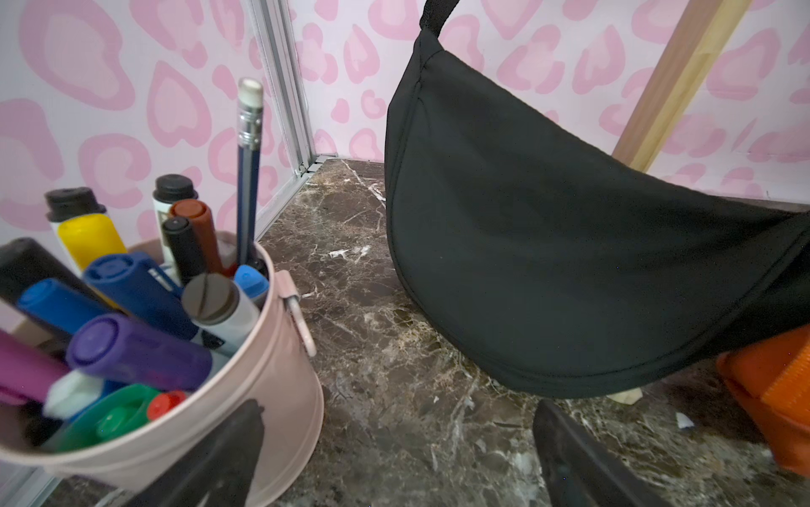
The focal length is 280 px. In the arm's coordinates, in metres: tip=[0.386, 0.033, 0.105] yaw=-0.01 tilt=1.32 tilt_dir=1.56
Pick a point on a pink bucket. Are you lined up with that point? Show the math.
Pink bucket: at (268, 374)
Spot straight below the gripper: (396, 488)
Gap right in the image: about -0.051 m
Gap up in the image: about 0.017 m
Image right, in the arm's axes = (cos(yaw), sin(yaw)) = (cos(-0.01), sin(-0.01)) = (1.000, -0.010)
Image up, in the arm's axes = (-sin(yaw), cos(yaw)) = (0.010, 1.000)
Move = gap right * image right + gap up * image up = -0.051 * (1.000, -0.010) + 0.017 * (0.010, 1.000) = (-0.051, 0.018) m
Goal = tip + move = (0.386, 0.033) + (-0.051, 0.018) = (0.335, 0.051) m
Distance to move = sqrt((-0.051)^2 + 0.018^2) = 0.054 m
Lined up (within 0.02 m)? 0.054 >= 0.02, so no
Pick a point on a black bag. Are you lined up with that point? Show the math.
Black bag: at (589, 275)
Spot straight below the gripper: (396, 488)
Gap right in the image: about 0.121 m
Gap up in the image: about 0.085 m
Image right, in the arm's axes = (cos(yaw), sin(yaw)) = (cos(-0.01), sin(-0.01)) = (1.000, -0.010)
Image up, in the arm's axes = (-sin(yaw), cos(yaw)) = (0.010, 1.000)
Move = gap right * image right + gap up * image up = 0.121 * (1.000, -0.010) + 0.085 * (0.010, 1.000) = (0.122, 0.084) m
Goal = tip + move = (0.386, 0.033) + (0.122, 0.084) = (0.508, 0.117) m
Distance to move = sqrt(0.122^2 + 0.084^2) = 0.148 m
Lined up (within 0.02 m)? 0.148 >= 0.02, so no
